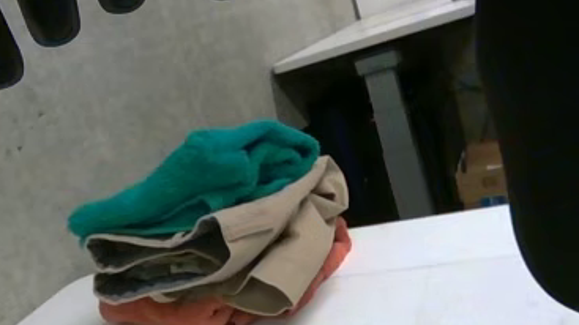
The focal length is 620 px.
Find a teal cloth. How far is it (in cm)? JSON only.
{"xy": [223, 168], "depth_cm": 50.4}
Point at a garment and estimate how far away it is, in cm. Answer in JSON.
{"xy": [292, 218], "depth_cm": 55.6}
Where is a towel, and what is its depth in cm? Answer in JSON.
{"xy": [201, 317], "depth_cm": 55.3}
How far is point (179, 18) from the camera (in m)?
1.332
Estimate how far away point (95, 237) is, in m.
0.579
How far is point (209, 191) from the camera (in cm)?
51.3
